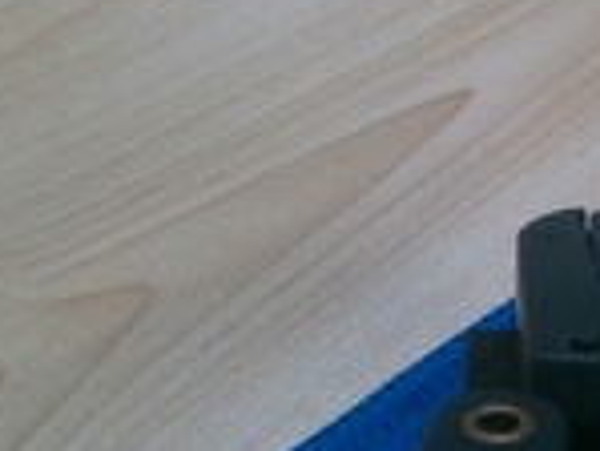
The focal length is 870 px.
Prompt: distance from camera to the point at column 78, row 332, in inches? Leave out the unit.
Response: 6.1

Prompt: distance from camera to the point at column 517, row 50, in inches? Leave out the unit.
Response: 7.1

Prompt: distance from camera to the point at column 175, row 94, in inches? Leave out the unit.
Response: 7.0

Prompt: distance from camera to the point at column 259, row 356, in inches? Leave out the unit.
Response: 5.9

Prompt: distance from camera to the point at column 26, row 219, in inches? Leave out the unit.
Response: 6.5

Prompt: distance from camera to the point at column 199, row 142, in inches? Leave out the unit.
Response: 6.7

